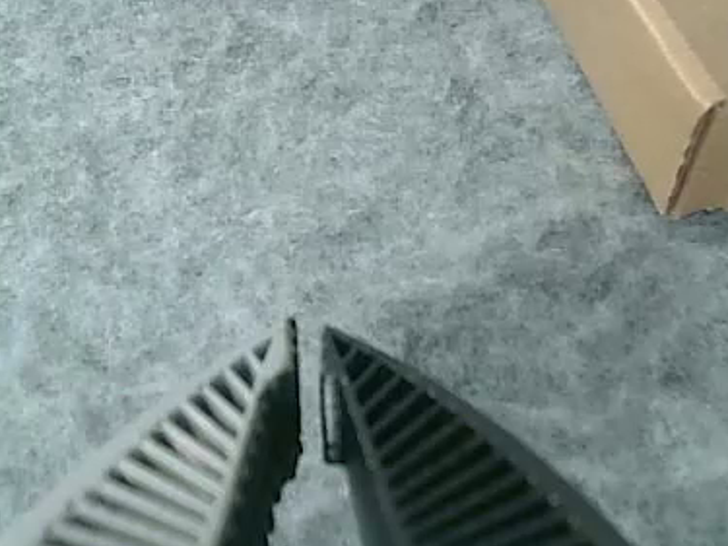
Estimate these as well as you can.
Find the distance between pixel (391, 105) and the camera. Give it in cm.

19.9 centimeters.

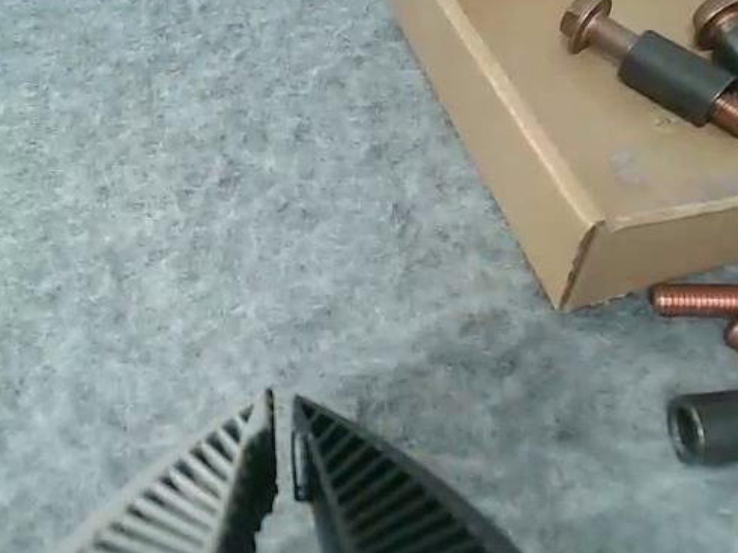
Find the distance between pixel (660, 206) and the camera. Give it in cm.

20.6 centimeters.

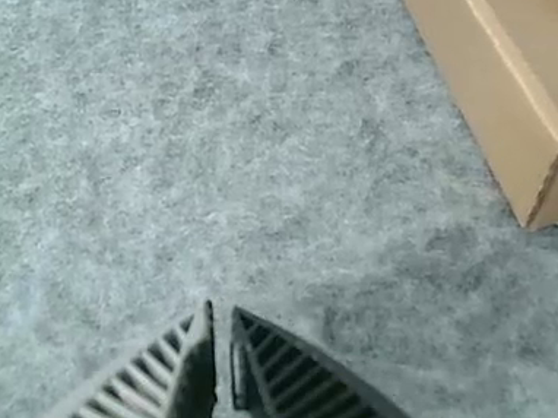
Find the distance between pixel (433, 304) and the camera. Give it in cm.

17.8 centimeters.

